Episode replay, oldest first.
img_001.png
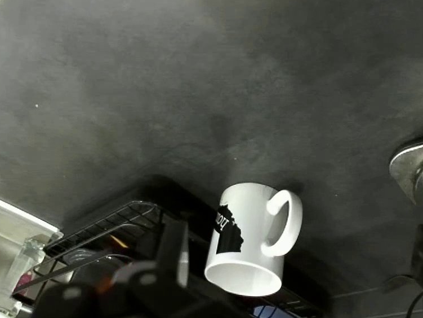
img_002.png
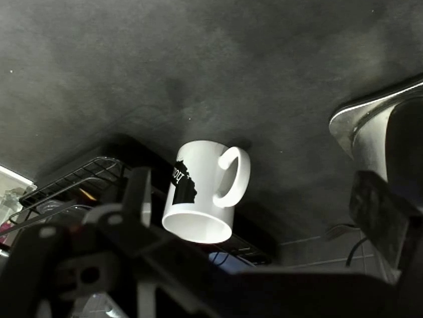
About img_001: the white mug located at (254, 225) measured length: 133 millimeters
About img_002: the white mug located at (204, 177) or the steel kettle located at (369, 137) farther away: The white mug
